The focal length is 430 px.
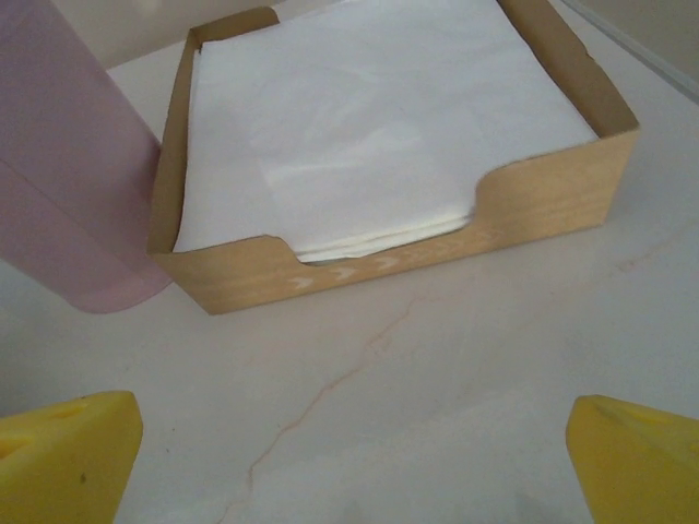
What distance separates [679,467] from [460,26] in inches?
10.12

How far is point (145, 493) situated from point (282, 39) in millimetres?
270

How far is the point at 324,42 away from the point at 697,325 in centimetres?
24.6

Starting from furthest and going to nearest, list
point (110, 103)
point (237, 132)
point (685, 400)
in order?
point (237, 132)
point (110, 103)
point (685, 400)

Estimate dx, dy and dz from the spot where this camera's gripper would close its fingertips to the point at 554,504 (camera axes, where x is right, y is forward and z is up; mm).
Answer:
(71, 55, -51)

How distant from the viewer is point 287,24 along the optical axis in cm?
29.5

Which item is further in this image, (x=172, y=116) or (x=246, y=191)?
(x=172, y=116)

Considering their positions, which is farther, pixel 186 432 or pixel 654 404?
pixel 186 432

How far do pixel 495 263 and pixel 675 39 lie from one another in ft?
0.73

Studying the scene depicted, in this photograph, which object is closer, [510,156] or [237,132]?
[510,156]

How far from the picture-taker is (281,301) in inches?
8.73

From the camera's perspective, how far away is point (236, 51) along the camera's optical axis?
28.6 cm

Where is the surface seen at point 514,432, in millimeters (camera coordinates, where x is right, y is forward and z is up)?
(64, 164, -66)

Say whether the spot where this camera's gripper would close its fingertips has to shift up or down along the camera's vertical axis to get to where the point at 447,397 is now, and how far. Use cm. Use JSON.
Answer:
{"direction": "down", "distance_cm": 2.3}

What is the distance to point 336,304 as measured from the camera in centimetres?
21.4

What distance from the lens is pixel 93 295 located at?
233 mm

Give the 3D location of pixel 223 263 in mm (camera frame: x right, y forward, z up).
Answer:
(-54, 187, -1)

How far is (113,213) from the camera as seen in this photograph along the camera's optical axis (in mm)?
206

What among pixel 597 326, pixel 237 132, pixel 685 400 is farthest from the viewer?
pixel 237 132

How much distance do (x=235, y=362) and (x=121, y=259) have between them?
82mm

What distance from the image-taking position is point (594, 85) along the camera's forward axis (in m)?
0.19

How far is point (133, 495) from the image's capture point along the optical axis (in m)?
0.18

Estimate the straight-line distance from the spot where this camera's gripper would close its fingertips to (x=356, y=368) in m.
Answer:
0.10

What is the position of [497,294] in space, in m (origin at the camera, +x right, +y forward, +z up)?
(0.069, 0.197, -0.015)

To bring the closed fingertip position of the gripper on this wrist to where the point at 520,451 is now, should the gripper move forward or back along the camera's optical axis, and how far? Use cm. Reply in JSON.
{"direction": "forward", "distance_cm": 6.6}

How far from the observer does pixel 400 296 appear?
0.684 ft

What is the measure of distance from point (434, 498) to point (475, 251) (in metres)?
0.11
